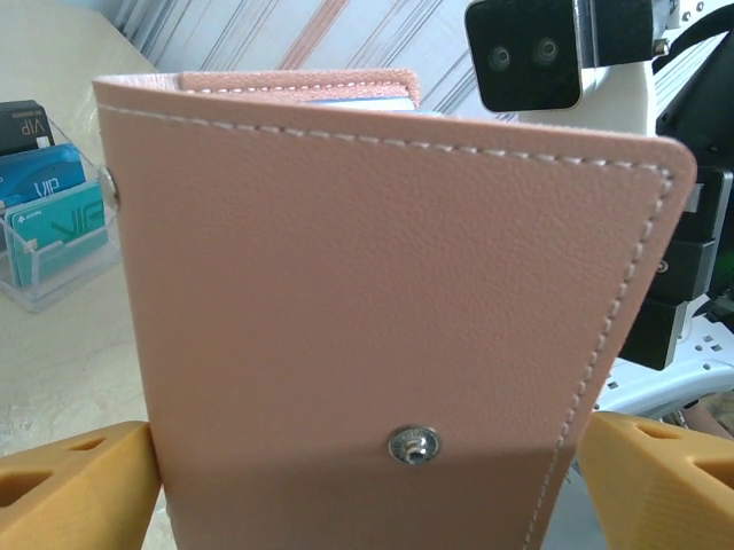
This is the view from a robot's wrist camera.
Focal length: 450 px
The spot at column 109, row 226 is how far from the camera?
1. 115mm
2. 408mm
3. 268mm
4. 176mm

2.

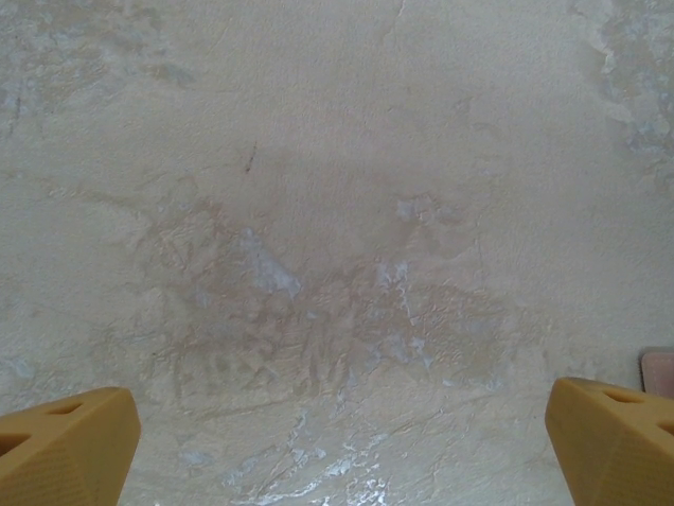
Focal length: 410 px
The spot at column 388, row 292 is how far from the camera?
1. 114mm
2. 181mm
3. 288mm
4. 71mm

2.

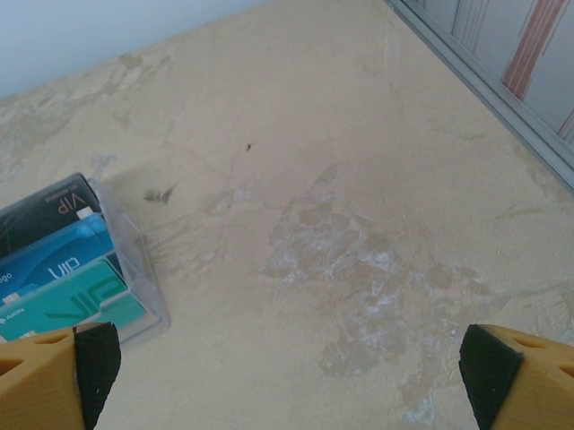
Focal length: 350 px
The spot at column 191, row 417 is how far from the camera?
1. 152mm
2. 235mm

2.

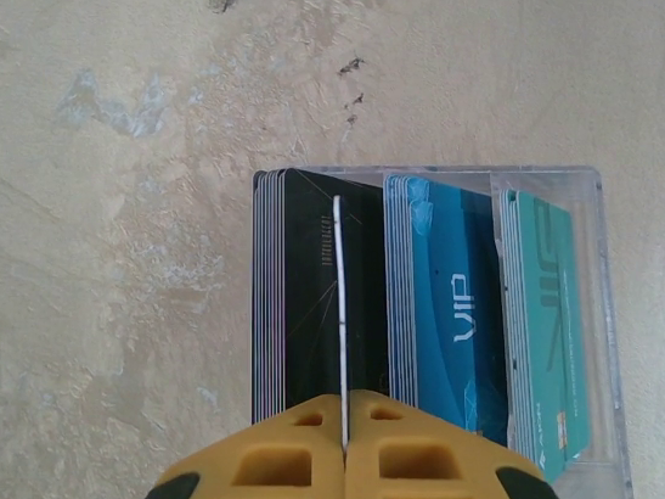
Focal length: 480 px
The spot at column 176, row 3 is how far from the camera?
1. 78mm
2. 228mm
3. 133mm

2.

